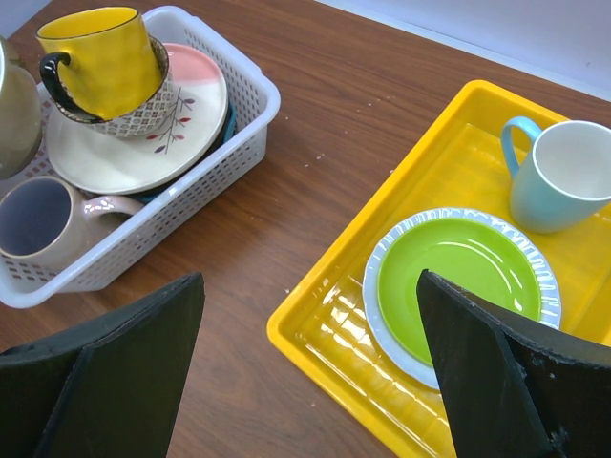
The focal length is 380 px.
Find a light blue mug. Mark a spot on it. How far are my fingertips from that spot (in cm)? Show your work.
Where the fingertips would meet: pixel (309, 280), depth ~ 14.9 cm
Light blue mug: pixel (579, 155), depth ~ 35.3 cm
Ahead = object depth - fingertip depth = 35.3 - 14.9 = 20.4 cm
Right of the fingertips ~ 25.5 cm
Down from the fingertips ~ -9.4 cm
Straight-line distance = sqrt(ahead**2 + right**2 + down**2) = sqrt(20.4**2 + 25.5**2 + (-9.4)**2) = 34.0 cm
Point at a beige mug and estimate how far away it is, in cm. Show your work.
Location: (50, 223)
Opposite edges: (53, 268), (75, 189)
Span in pixels = sqrt((75 - 53)**2 + (268 - 189)**2) = 82 px
Physical span ~ 8.0 cm
Depth = focal length * physical span / span in pixels = 380 * 8.0 / 82 = 37.1 cm
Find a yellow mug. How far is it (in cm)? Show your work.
Location: (107, 75)
Opposite edges: (43, 82), (150, 46)
Span in pixels = sqrt((150 - 43)**2 + (82 - 46)**2) = 113 px
Physical span ~ 9.4 cm
Depth = focal length * physical span / span in pixels = 380 * 9.4 / 113 = 31.6 cm
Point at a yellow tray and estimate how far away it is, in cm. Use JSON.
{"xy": [454, 167], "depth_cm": 45.2}
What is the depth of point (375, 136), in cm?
49.0
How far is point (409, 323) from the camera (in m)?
0.36
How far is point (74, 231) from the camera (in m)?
0.35
